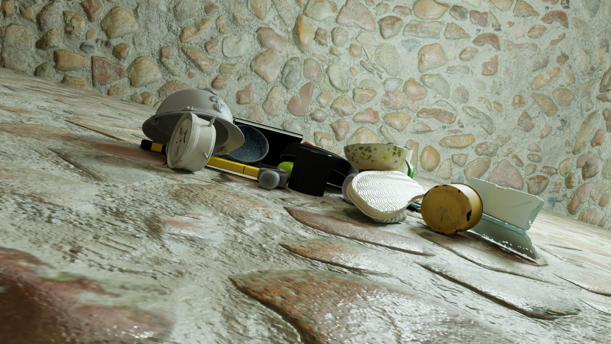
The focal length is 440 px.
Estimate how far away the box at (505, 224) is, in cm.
88.1
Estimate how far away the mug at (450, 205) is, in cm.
87.1
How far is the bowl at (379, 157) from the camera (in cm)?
97.3
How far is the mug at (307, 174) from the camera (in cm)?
93.7
